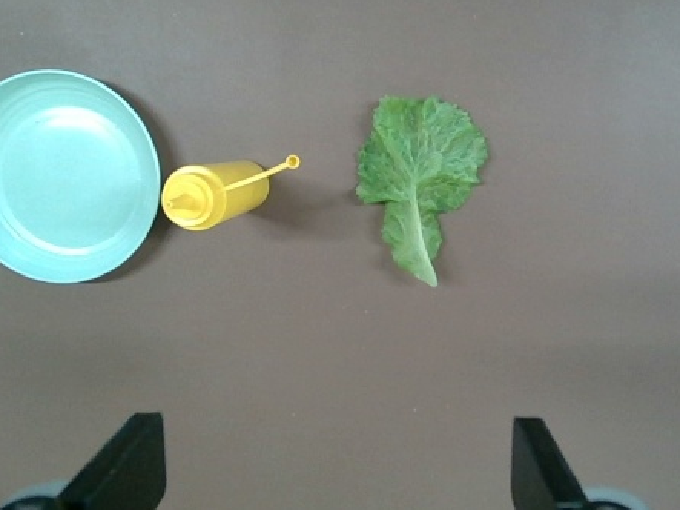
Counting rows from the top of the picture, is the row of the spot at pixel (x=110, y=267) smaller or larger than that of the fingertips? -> The row number is smaller for the spot at pixel (x=110, y=267).
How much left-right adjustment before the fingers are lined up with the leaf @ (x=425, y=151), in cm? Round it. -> It comes to 5 cm right.
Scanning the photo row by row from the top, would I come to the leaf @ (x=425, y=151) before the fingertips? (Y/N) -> Y.
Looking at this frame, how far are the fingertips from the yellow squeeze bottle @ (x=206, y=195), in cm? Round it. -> I estimate 29 cm.
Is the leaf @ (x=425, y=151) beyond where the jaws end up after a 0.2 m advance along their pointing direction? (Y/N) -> Y
